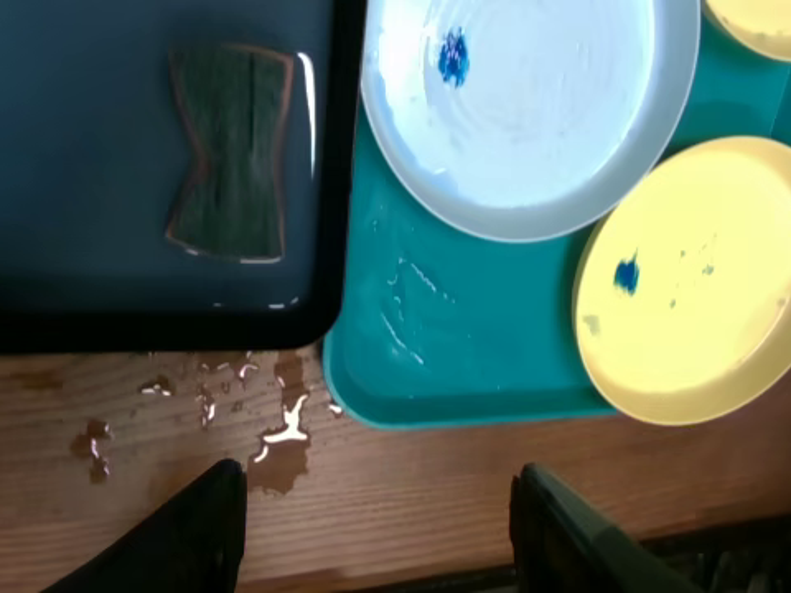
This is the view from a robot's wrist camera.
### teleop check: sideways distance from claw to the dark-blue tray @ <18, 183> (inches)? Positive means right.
-6.2

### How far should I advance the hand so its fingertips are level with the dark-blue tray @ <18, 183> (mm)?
157

